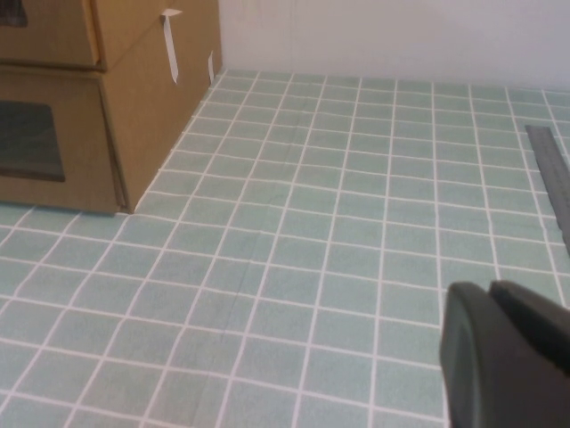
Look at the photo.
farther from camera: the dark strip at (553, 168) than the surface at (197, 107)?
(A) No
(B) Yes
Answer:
(A) No
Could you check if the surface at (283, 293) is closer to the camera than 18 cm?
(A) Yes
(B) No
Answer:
(B) No
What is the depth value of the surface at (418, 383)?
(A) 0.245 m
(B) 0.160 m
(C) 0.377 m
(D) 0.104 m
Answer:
(C) 0.377 m
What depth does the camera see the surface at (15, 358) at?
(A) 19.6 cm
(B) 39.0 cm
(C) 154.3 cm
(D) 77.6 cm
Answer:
(B) 39.0 cm
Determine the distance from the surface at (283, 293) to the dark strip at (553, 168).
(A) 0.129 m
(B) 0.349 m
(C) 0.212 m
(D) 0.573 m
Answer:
(B) 0.349 m
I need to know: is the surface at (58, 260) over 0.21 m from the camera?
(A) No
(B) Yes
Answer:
(B) Yes
